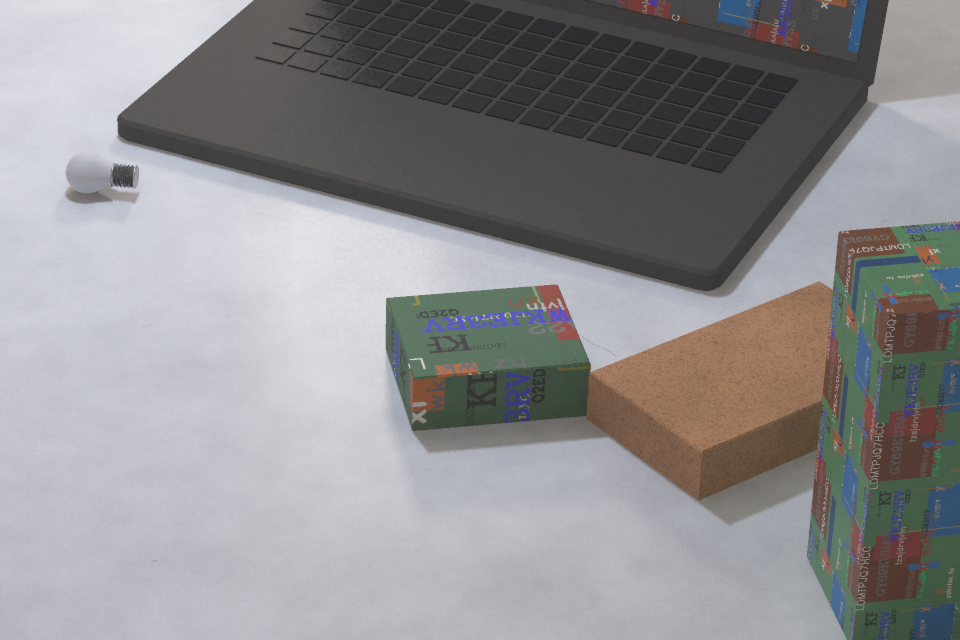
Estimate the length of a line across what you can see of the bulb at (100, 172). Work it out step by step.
Physical size ≈ 3.5 cm
Edge pixels: (66, 172), (138, 172)
Size in pixels = 138 − 66 = 72 px
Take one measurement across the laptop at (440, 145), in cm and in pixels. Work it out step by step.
Physical size ≈ 35.0 cm
Edge pixels: (145, 145), (831, 145)
Size in pixels = 831 − 145 = 686 px
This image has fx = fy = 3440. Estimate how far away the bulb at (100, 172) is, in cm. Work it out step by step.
Distance = focal length × physical size / size in pixels = 3440 × 3.5 / 72 = 167.2 cm
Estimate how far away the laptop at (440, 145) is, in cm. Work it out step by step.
Distance = focal length × physical size / size in pixels = 3440 × 35.0 / 686 = 175.5 cm
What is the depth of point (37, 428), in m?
1.534
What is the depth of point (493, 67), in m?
1.809
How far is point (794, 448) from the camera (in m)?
1.526
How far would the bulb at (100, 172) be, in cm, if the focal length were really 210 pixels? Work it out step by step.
Distance = focal length × physical size / size in pixels = 210 × 3.5 / 72 = 10.2 cm
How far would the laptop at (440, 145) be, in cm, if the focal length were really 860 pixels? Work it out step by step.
Distance = focal length × physical size / size in pixels = 860 × 35.0 / 686 = 43.9 cm
